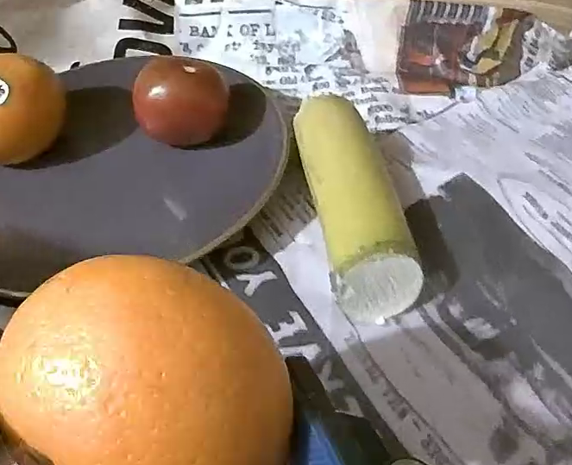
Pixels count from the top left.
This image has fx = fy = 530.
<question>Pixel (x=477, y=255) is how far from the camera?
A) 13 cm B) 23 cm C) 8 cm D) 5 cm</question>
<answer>B)</answer>
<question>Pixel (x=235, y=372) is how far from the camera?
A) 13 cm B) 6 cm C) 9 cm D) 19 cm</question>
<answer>C)</answer>
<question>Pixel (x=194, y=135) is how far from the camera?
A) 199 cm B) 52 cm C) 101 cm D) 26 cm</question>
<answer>D)</answer>
